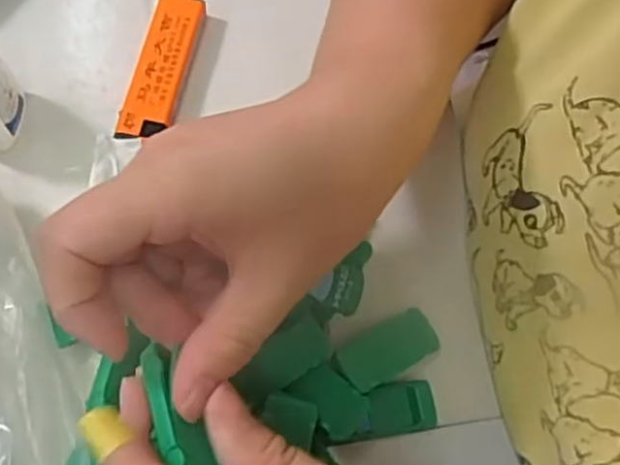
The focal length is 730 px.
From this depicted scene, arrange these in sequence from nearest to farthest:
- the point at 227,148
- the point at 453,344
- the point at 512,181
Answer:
the point at 227,148, the point at 512,181, the point at 453,344

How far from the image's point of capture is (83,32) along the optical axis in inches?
13.35

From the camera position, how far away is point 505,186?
28.6 centimetres

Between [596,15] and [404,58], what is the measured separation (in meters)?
0.067

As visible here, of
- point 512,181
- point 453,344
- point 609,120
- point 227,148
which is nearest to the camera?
point 227,148

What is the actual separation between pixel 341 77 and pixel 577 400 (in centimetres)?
13.9

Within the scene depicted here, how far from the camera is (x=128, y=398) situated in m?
0.226

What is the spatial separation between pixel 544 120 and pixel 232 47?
15.4cm

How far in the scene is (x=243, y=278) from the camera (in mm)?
215

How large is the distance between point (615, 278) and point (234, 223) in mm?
135

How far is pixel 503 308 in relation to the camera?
292 mm

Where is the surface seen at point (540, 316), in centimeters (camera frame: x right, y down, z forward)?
(8.4, 3.1, 27.8)

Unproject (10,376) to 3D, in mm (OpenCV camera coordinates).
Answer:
(-109, 52, 257)

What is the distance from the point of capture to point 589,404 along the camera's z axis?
10.26 inches

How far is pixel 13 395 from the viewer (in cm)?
25.5

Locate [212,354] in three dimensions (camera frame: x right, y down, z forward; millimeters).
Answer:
(-30, 37, 217)

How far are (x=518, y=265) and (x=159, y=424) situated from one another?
14.9cm

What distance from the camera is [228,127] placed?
0.218m

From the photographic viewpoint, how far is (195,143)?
20.9cm

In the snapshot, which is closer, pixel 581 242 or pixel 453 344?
pixel 581 242

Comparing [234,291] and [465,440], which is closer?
[234,291]

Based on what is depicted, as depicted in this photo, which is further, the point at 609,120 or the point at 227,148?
the point at 609,120
